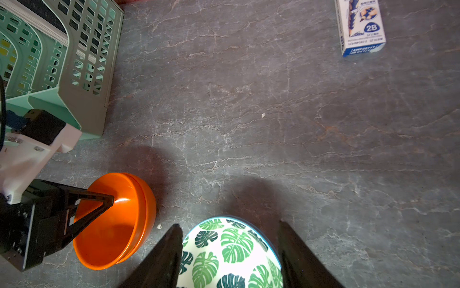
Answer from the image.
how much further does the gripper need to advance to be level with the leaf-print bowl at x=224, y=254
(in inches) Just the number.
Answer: 2.5
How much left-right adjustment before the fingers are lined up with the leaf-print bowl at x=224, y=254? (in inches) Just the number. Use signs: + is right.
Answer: -0.2
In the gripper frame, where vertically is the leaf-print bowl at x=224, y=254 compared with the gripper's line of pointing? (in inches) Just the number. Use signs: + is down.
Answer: 5.1
